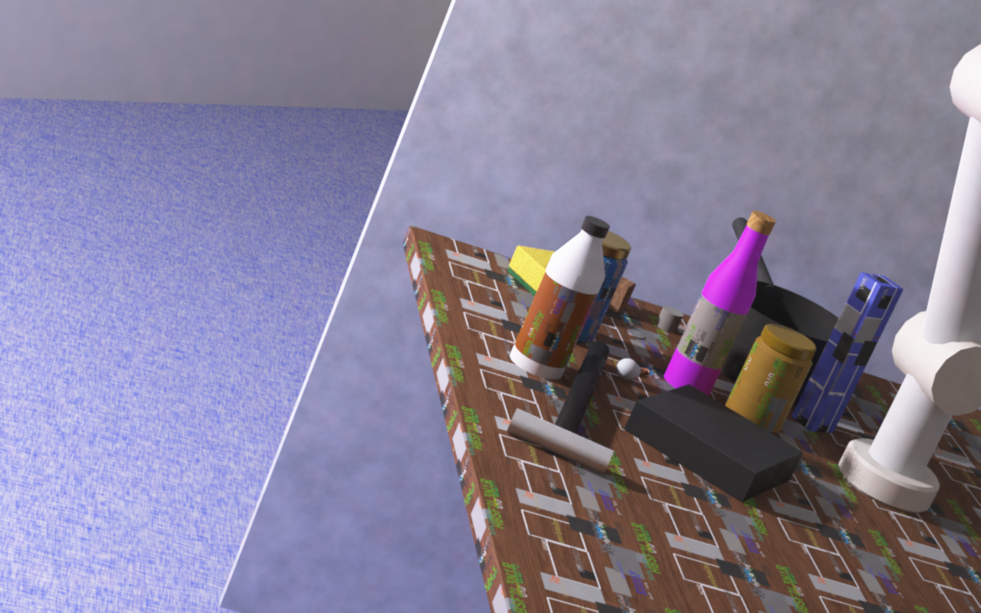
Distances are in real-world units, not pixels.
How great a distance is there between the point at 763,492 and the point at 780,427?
0.644 ft

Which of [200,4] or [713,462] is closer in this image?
[713,462]

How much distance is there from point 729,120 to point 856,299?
49.5 cm

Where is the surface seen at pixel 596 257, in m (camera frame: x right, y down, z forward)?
(0.119, -0.054, 2.243)

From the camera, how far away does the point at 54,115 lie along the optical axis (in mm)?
4800

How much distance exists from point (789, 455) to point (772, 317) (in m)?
0.44

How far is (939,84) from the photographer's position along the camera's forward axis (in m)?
2.85

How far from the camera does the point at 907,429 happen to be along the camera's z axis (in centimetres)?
231.5

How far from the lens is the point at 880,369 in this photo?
3016 mm

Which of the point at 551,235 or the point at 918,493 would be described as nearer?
the point at 918,493

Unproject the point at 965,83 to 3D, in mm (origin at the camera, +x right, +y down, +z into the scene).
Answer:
(517, -242, 2182)

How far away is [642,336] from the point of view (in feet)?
8.34

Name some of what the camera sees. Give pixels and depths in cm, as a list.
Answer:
- jar (772, 376): 235.3 cm
- box (847, 352): 242.2 cm

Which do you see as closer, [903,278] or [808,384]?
[808,384]

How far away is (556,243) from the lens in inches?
112.96

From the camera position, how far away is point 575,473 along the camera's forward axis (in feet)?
6.77

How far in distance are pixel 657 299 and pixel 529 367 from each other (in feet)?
2.25

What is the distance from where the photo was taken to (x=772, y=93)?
9.259ft
